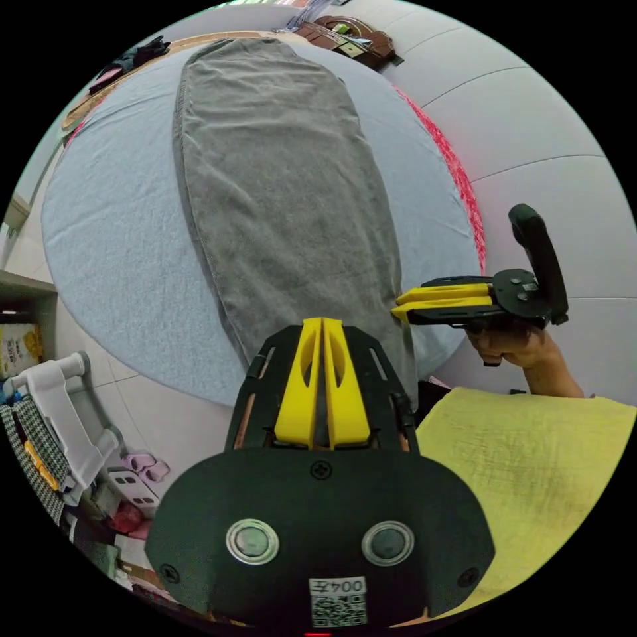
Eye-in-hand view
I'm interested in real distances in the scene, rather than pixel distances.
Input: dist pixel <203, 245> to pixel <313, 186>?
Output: About 19.5 centimeters.
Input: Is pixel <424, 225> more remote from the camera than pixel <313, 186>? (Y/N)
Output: Y
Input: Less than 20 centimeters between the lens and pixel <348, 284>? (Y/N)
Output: N
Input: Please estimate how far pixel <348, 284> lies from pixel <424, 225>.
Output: They're about 32.5 centimeters apart.
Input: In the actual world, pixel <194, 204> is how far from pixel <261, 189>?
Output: My estimate is 9.8 centimeters.
